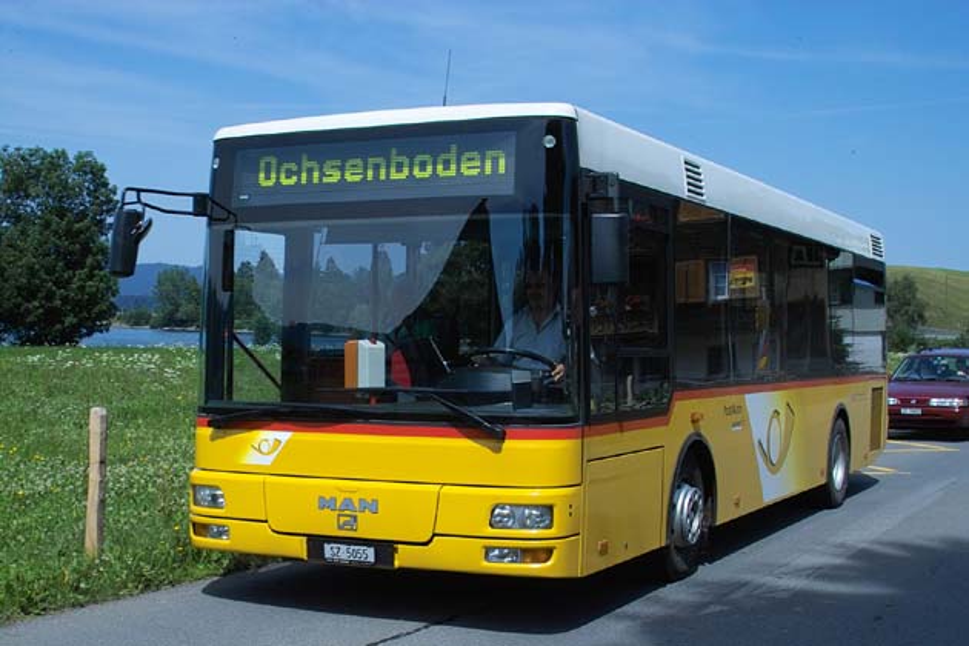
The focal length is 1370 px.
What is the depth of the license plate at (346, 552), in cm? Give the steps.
Edge pixels: (322, 552), (375, 556)
Real span ≈ 27.3 cm
Span in pixels = √((375 − 322)² + (556 − 552)²) = 53 px
Distance from the camera = focal length × real span ÷ span in pixels = 1370 × 27.3 ÷ 53 = 705.7 cm
